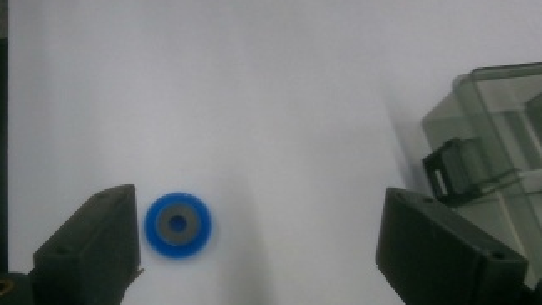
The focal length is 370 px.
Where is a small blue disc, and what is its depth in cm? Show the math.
Pixel: (178, 220)
Edge pixels: (177, 193), (177, 257)
Apparent size = 257 - 193 = 64 px
Real size ~ 2.8 cm
Distance = focal length * real size / apparent size = 370 * 2.8 / 64 = 16.2 cm
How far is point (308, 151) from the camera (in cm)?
18.2
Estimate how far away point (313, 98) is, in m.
0.193
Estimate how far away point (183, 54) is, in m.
0.195
